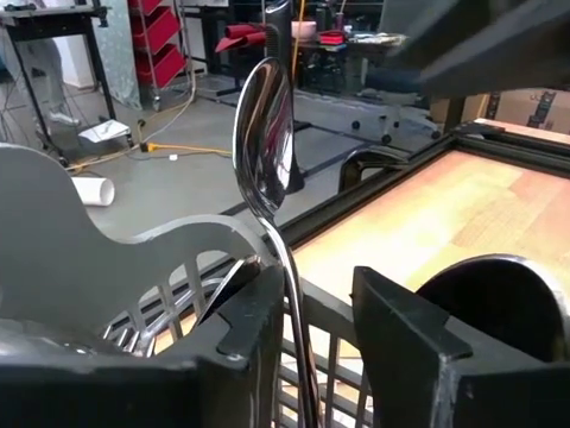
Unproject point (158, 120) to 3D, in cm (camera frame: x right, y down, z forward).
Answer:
(-118.5, -87.2, 356.0)

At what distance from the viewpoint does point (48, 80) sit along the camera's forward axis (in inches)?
112.35

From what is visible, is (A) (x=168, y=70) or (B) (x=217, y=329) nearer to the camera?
(B) (x=217, y=329)

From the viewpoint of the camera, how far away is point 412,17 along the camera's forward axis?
9.096 ft

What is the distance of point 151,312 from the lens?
11.01 inches

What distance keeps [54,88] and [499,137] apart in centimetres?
326.1

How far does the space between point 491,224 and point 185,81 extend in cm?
431.8

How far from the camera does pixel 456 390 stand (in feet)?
0.170

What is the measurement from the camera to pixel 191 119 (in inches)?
141.56

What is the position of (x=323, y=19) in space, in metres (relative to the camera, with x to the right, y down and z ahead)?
(0.228, -1.158, 2.305)

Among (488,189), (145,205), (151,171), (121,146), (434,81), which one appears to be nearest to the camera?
(434,81)

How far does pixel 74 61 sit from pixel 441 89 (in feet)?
13.326

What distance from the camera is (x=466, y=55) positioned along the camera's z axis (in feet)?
0.512

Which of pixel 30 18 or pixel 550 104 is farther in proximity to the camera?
pixel 550 104

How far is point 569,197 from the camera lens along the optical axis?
17.85 inches

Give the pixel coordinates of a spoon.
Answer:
(267, 142)

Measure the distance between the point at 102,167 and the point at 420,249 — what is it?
280.6 centimetres

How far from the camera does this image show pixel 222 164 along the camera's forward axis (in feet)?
8.970
